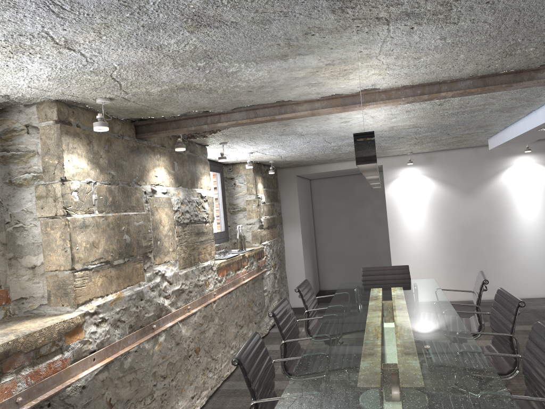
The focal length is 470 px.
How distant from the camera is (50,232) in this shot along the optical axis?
2.38 metres

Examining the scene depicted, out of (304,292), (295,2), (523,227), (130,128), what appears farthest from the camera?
(523,227)

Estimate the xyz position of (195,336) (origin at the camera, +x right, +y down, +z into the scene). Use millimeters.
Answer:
(-614, 1044, 3741)

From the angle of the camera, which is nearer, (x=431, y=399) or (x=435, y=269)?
(x=431, y=399)

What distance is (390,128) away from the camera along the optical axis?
4.26 m

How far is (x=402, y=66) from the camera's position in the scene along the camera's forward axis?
2328 millimetres

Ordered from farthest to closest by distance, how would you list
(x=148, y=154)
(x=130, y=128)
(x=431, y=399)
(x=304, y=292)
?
(x=304, y=292), (x=148, y=154), (x=130, y=128), (x=431, y=399)

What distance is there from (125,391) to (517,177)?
5862mm

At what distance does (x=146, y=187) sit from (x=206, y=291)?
1.22 m

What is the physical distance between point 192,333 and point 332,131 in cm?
207

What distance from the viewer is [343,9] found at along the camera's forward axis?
160 cm

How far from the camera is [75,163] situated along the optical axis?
246 cm

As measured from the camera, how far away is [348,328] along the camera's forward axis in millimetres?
3010

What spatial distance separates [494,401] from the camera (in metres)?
1.77

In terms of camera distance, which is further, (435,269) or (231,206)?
(435,269)

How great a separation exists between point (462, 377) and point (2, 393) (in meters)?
1.88

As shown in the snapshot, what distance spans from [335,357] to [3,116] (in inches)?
83.5

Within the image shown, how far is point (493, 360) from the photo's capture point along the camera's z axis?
9.87 feet

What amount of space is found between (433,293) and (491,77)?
188 cm

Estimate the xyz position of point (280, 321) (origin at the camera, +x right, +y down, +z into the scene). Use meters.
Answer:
(0.06, 0.79, 3.16)

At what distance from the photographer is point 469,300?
21.8ft

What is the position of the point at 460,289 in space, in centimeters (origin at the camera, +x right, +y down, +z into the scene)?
(266, 120, 668)

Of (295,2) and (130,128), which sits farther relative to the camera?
(130,128)
